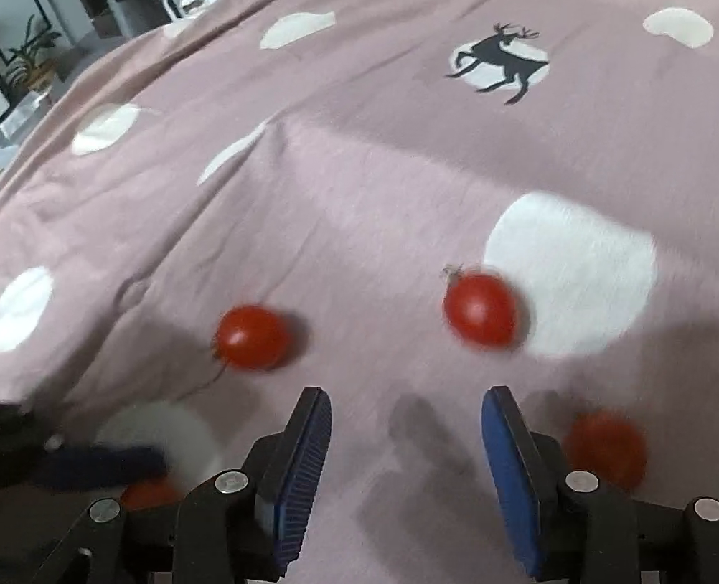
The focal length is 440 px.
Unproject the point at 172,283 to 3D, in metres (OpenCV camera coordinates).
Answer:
(-0.086, -0.004, 0.191)

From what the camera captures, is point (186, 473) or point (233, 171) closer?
point (186, 473)

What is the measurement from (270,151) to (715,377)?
225mm

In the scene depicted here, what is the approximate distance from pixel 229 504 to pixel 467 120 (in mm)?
223

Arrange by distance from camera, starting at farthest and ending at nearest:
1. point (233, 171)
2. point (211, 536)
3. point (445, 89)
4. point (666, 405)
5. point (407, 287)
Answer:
1. point (445, 89)
2. point (233, 171)
3. point (407, 287)
4. point (666, 405)
5. point (211, 536)

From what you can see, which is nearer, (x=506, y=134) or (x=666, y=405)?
(x=666, y=405)

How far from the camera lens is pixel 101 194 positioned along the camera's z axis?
0.277m

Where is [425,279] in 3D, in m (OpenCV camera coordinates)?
(0.027, -0.005, 0.184)

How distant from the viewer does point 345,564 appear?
0.437ft

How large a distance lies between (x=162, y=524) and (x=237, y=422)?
0.103 m

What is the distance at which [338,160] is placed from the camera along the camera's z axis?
20.4 cm

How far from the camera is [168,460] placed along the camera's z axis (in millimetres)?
165

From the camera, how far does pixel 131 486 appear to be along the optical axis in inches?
5.81

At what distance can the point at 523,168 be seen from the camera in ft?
0.668

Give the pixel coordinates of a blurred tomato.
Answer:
[604, 450]

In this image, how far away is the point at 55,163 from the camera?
1.047 feet

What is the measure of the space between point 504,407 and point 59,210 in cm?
33.6

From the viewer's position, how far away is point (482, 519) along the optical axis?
13.2cm
